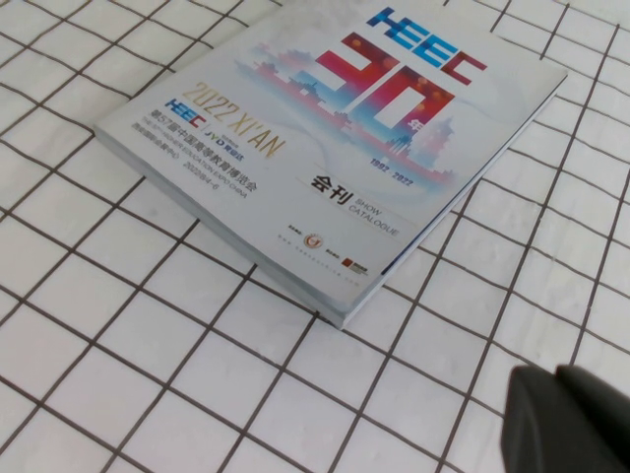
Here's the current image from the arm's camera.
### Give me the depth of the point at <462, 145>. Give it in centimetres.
43.0 cm

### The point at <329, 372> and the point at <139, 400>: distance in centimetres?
10.2 cm

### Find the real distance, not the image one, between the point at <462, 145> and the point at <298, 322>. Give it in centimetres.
18.4 cm

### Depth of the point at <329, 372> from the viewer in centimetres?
33.4 cm

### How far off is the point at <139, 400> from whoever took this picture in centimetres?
31.3 cm

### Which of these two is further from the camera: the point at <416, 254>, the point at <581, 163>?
the point at <581, 163>

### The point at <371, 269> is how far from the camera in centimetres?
35.9 cm

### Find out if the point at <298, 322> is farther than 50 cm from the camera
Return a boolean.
false

